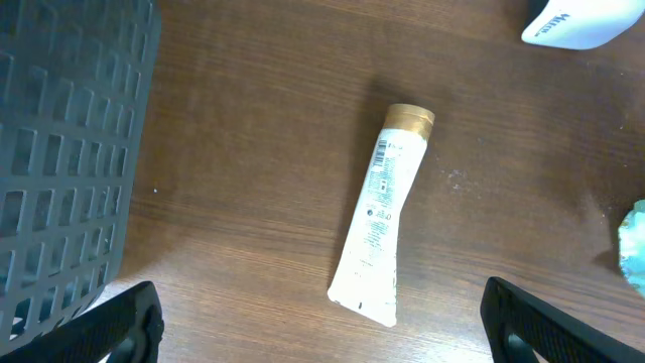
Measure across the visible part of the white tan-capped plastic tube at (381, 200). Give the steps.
Actual span ≈ 21.1 cm
Edges: (360, 313), (400, 104)
Span in the image = sqrt((400 - 360)^2 + (313 - 104)^2) = 213 px
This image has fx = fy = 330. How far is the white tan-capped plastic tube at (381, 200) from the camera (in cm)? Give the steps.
Depth = focal length * actual span / span in the image = 330 * 21.1 / 213 = 32.7 cm
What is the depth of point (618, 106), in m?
0.36
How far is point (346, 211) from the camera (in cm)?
35.6
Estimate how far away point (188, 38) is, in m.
0.35
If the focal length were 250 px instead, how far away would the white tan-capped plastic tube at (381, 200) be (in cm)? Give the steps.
Depth = focal length * actual span / span in the image = 250 * 21.1 / 213 = 24.8 cm
